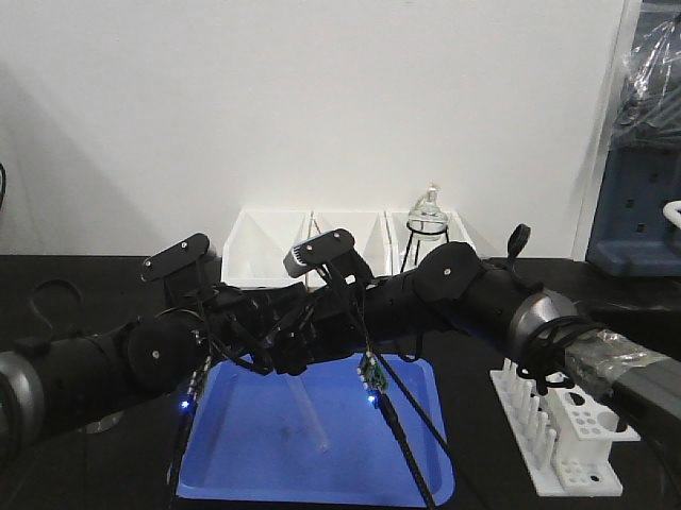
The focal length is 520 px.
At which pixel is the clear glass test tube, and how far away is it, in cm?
(106, 342), 34.7 cm
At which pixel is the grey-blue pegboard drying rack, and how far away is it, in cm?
(632, 237), 113.0 cm
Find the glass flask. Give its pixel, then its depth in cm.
(429, 218), 101.4 cm
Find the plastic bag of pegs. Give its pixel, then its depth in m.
(651, 82), 0.942 m
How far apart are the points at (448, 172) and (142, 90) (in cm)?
64.6
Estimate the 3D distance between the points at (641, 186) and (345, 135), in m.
0.62
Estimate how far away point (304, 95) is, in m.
1.04
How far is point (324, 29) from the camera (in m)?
0.99
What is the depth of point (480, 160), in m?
1.09
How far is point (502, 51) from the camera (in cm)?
100.9
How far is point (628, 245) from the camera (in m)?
1.13
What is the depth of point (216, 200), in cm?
113.0
